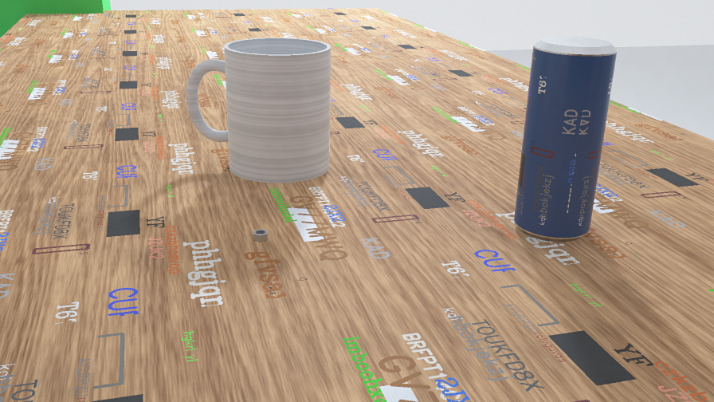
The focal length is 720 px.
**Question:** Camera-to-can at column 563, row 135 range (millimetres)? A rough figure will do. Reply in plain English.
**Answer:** Its depth is about 470 mm.

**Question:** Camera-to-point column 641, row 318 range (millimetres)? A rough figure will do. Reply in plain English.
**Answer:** Its depth is about 406 mm.

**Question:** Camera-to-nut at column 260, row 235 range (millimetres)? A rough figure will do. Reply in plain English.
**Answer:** Its depth is about 487 mm.

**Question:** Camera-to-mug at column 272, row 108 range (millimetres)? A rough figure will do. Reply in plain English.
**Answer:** Its depth is about 575 mm.

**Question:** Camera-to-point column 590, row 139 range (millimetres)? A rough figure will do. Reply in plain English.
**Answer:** Its depth is about 472 mm.

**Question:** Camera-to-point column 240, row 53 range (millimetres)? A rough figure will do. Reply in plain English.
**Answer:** Its depth is about 568 mm.

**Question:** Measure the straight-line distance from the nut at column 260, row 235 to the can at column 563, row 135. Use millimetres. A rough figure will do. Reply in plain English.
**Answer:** Roughly 211 mm in a straight line.

